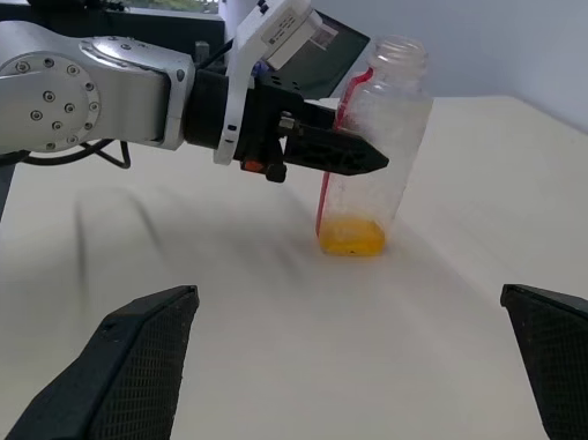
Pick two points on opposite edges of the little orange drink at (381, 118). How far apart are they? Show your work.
Physical size: about 16.5 cm
Opposite edges: (347, 255), (402, 37)
Size in pixels = sqrt((402 - 347)^2 + (255 - 37)^2) = 225 px
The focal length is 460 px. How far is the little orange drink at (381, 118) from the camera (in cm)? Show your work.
Distance from the camera = focal length * physical size / size in pixels = 460 * 16.5 / 225 = 33.7 cm
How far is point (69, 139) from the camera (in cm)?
27.6
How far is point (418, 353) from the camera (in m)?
0.29
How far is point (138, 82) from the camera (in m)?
0.28
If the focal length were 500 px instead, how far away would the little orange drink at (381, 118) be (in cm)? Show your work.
Distance from the camera = focal length * physical size / size in pixels = 500 * 16.5 / 225 = 36.7 cm
